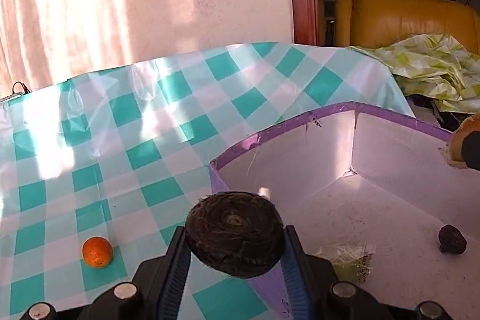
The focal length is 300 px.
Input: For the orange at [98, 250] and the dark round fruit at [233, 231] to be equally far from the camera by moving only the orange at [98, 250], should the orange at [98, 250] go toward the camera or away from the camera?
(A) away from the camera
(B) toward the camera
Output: B
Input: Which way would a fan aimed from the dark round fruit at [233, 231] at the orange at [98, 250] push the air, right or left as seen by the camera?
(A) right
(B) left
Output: B
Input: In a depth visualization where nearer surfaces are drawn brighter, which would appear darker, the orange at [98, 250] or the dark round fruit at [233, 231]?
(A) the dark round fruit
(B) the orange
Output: B
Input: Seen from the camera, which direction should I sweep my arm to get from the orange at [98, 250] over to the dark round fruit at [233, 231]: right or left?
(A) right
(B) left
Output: A
